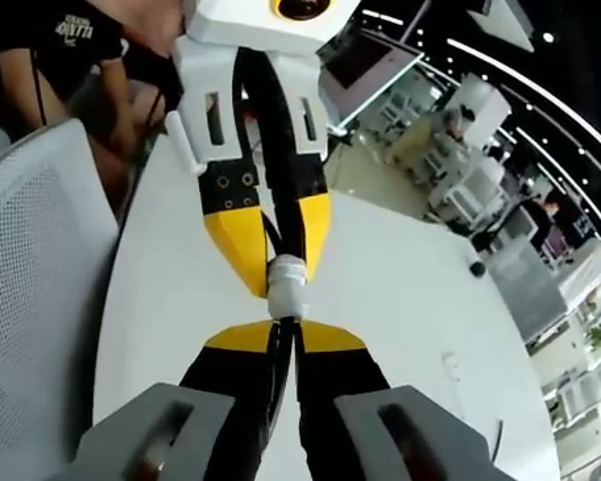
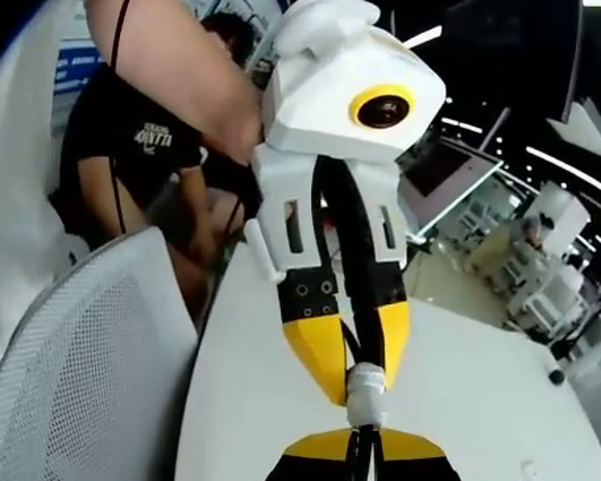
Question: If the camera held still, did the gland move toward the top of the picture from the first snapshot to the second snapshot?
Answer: No.

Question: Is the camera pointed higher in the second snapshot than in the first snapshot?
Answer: Yes.

